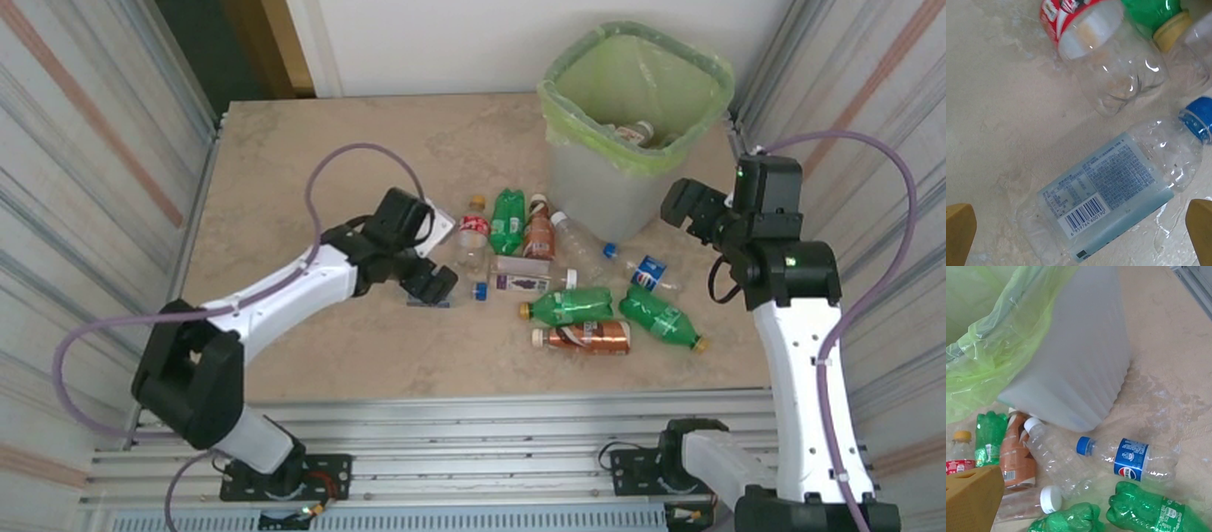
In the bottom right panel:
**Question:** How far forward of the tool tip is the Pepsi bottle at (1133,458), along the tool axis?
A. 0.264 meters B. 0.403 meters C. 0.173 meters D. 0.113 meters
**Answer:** C

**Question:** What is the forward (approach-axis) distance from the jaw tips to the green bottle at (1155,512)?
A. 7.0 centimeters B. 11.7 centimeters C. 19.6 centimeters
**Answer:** B

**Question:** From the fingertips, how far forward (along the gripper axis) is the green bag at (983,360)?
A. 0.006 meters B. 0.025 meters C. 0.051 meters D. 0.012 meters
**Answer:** C

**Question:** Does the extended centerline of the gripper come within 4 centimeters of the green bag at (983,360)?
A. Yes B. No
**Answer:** B

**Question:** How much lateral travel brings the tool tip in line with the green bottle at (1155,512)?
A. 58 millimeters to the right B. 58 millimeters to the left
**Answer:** A

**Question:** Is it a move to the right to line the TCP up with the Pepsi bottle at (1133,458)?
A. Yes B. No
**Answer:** A

